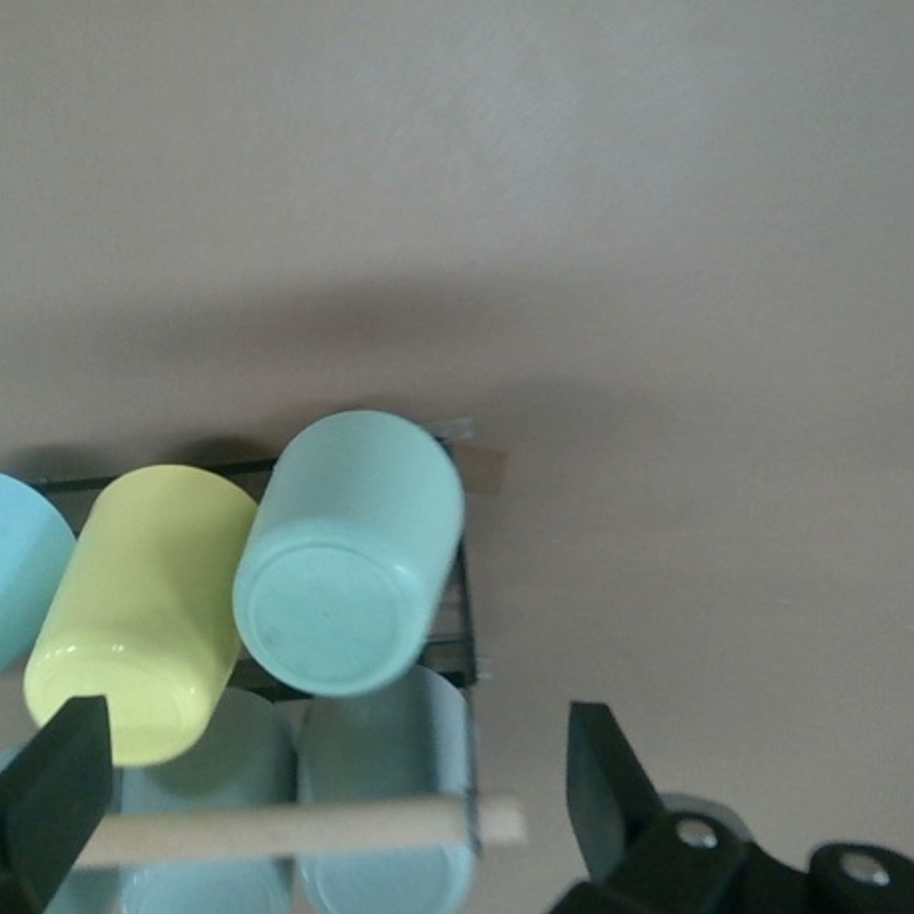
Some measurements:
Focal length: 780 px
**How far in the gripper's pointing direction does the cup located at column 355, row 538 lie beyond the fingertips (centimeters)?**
5.6 cm

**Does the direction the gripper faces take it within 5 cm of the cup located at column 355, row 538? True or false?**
True

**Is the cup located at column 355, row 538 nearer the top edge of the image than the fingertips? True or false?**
True

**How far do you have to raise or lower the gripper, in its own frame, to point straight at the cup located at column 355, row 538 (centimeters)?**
Up 2.5 cm

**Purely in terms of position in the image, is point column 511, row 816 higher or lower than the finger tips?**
Lower

